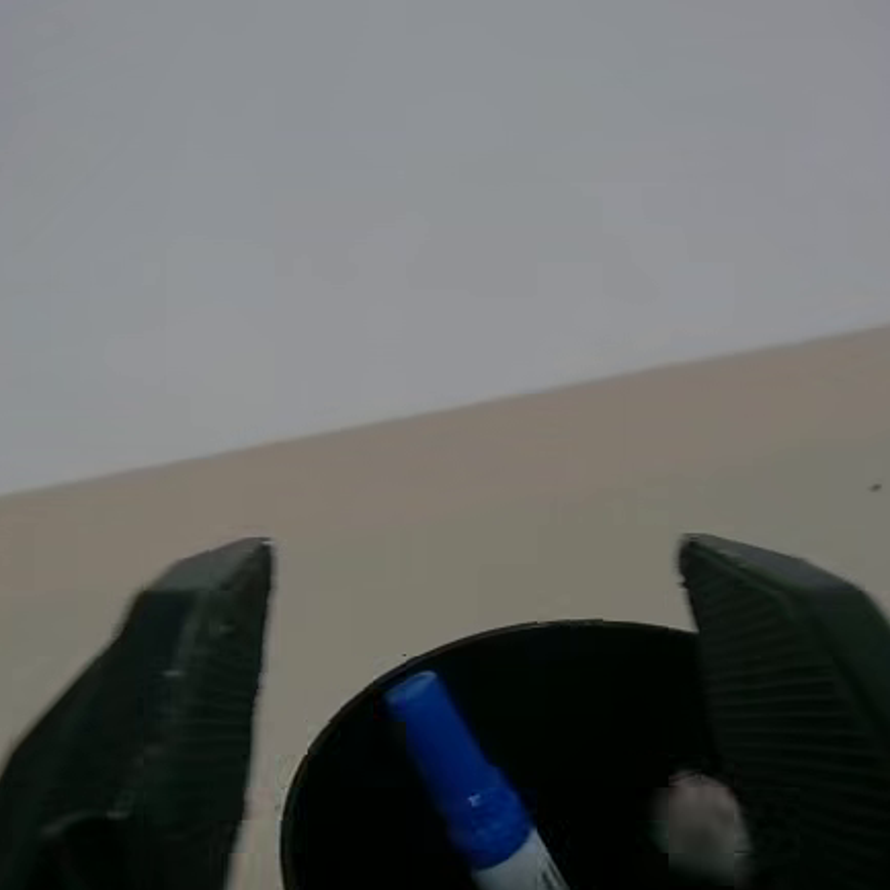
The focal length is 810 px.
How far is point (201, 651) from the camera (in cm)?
7.2
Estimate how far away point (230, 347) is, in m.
0.556
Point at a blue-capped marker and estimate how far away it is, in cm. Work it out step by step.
Position in the image: (499, 811)
Opposite edges: (461, 854), (527, 817)
Span in pixels = sqrt((527 - 461)**2 + (854 - 817)**2) = 76 px
True span ~ 1.4 cm
Depth = focal length * true span / span in pixels = 810 * 1.4 / 76 = 14.9 cm
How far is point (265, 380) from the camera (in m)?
0.569
